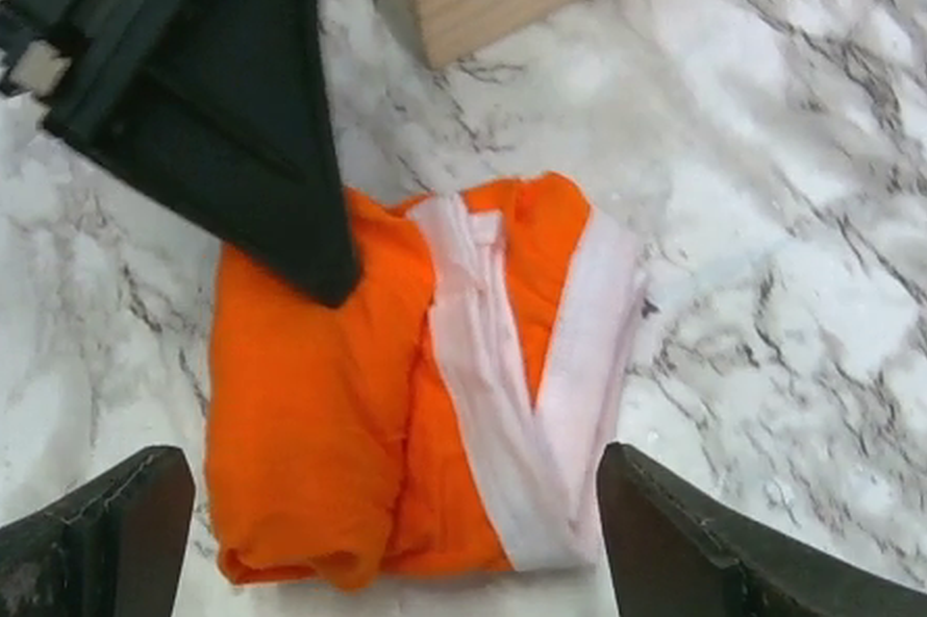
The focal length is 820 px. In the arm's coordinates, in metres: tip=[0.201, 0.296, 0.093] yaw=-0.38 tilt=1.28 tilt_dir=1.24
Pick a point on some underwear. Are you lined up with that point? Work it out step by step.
Underwear: pixel (415, 428)
Spot straight below the gripper: (449, 534)
Offset right in the image ≈ -0.007 m
Offset up in the image ≈ 0.026 m
Image right, in the arm's axes = (cos(yaw), sin(yaw)) = (cos(-0.38), sin(-0.38)) = (0.929, -0.371)
Image up, in the arm's axes = (-sin(yaw), cos(yaw)) = (0.371, 0.929)
Move = offset right × image right + offset up × image up = -0.007 × (0.929, -0.371) + 0.026 × (0.371, 0.929) = (0.003, 0.027) m
Target = tip + move = (0.201, 0.296) + (0.003, 0.027) = (0.204, 0.323) m
Length of the move = √(0.003² + 0.027²) = 0.027 m
Lined up (within 0.02 m)? 0.027 ≥ 0.02, so no
